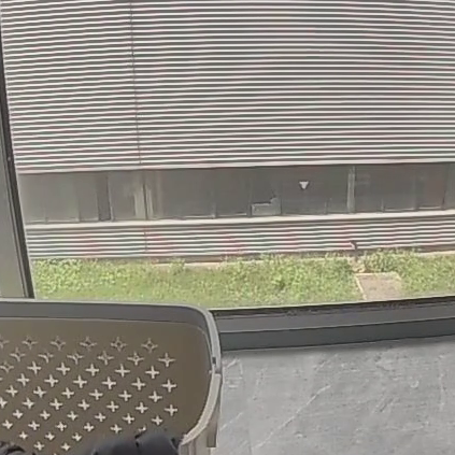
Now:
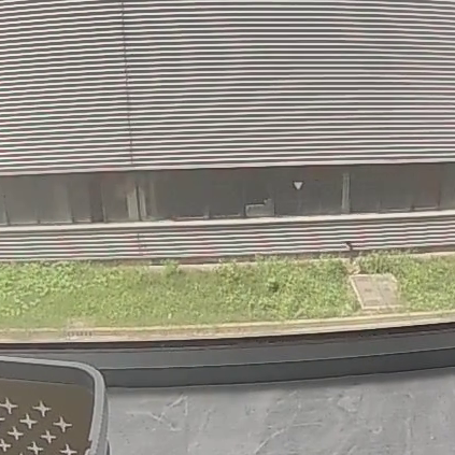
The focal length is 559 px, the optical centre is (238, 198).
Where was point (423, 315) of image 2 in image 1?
[439, 295]
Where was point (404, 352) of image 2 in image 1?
[433, 319]
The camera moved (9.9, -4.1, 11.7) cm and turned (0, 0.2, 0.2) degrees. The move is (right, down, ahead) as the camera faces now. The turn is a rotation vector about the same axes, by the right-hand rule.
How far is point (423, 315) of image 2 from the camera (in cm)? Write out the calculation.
Match in image 1: (439, 295)
Lens distortion: too large to triangulate
Estimated depth ≈ 114.1 cm
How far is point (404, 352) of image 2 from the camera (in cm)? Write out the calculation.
Match in image 1: (433, 319)
Lens distortion: too large to triangulate
Estimated depth ≈ 107.3 cm
